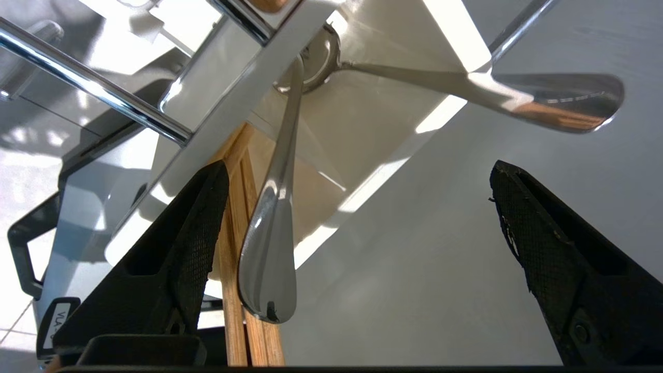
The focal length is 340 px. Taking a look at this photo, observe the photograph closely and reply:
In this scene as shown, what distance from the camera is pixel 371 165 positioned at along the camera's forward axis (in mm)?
160

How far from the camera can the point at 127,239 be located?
133 mm

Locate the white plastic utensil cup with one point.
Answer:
(357, 130)

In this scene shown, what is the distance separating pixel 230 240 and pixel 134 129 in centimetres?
36.6

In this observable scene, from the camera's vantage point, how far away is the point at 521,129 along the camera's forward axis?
177 millimetres

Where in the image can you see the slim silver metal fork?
(269, 248)

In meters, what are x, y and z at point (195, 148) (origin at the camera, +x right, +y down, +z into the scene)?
(-0.049, -0.015, 0.121)

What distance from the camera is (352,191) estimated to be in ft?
0.525

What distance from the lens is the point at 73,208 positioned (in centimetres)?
47.7

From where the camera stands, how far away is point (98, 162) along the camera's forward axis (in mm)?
455

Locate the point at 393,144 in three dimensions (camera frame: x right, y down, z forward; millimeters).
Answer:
(28, -21, 154)

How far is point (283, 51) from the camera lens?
0.113 meters

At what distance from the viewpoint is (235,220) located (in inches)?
6.96
